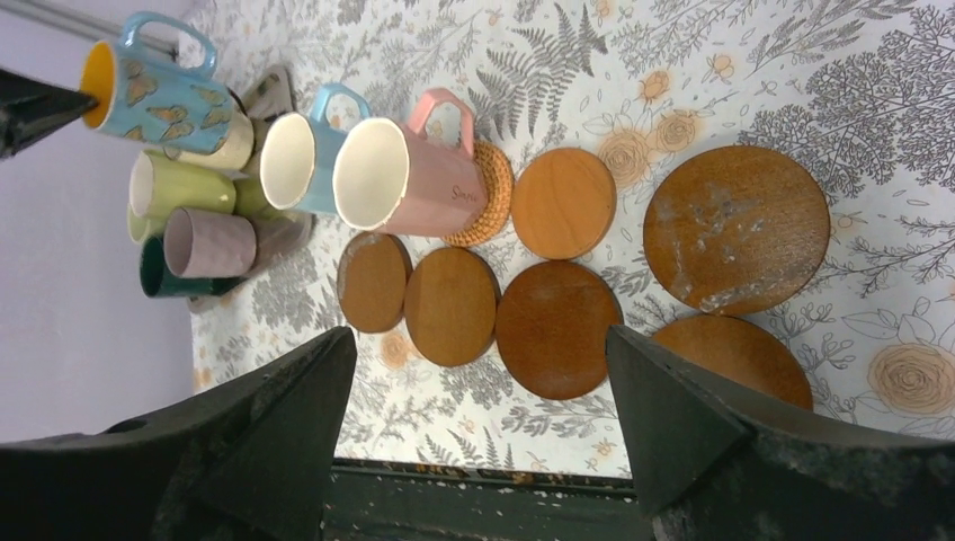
Operator: Gripper tips nearest to the round dark brown wooden coaster at (559, 310) or the light blue cup at (303, 140)? Reply in plain English.
Robot: That's the round dark brown wooden coaster.
Operator: I need to know whether the woven coaster at (492, 160) is less than 60 cm from the hand's fingertips. Reply YES or NO.
Robot: YES
